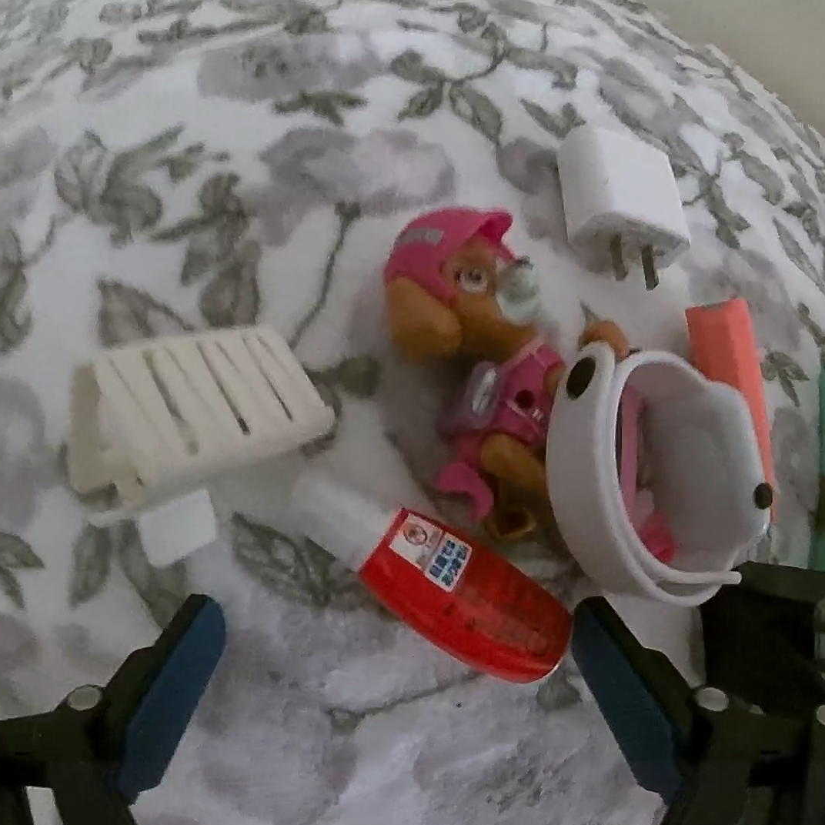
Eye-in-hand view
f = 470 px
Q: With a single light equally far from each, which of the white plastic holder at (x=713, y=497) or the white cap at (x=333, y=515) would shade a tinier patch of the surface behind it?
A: the white cap
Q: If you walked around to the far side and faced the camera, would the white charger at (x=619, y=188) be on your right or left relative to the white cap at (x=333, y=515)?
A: left
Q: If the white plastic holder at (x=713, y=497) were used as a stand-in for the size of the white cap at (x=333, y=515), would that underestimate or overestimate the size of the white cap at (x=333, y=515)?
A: overestimate
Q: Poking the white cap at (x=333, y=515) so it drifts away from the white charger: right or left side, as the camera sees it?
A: right
